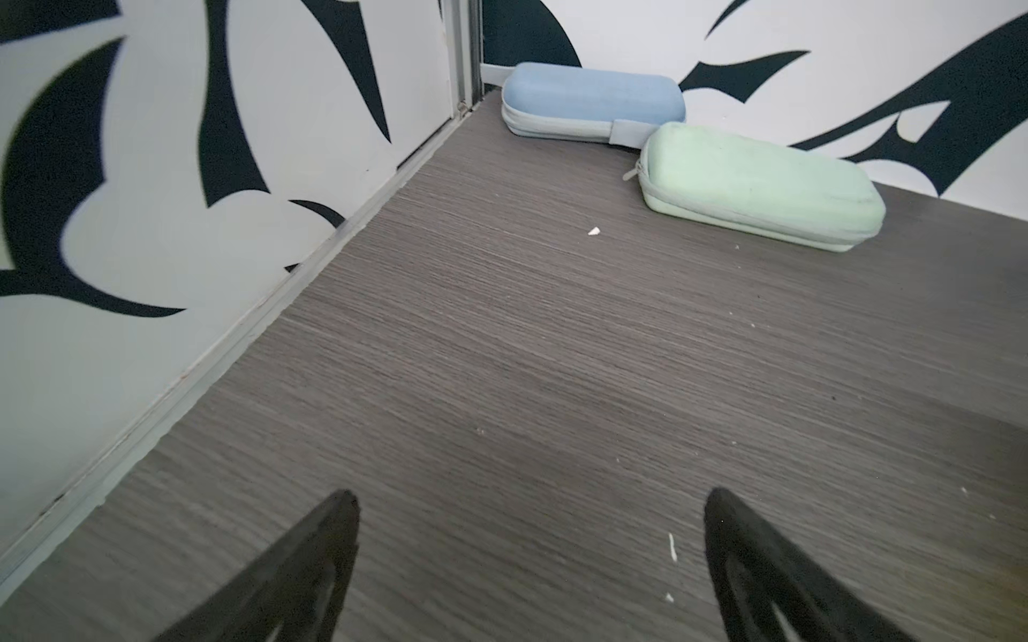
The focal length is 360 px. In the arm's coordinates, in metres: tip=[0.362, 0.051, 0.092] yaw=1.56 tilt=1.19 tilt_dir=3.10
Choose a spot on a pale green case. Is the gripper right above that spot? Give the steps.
Pale green case: pixel (715, 177)
Where the gripper would land: (501, 566)
Offset right in the picture ≈ 0.155 m
Offset up in the picture ≈ 0.227 m
Picture right, in the arm's axes = (cos(yaw), sin(yaw)) = (cos(1.56), sin(1.56)) = (0.011, 1.000)
Picture up, in the arm's axes = (-sin(yaw), cos(yaw)) = (-1.000, 0.011)
Move = offset right · picture right + offset up · picture up = 0.155 · (0.011, 1.000) + 0.227 · (-1.000, 0.011) = (-0.225, 0.157) m
New position = tip + move = (0.362, 0.051) + (-0.225, 0.157) = (0.137, 0.208) m
Length of the move = √((-0.225)² + 0.157²) = 0.274 m
Lined up (within 0.02 m)? 0.274 ≥ 0.02, so no
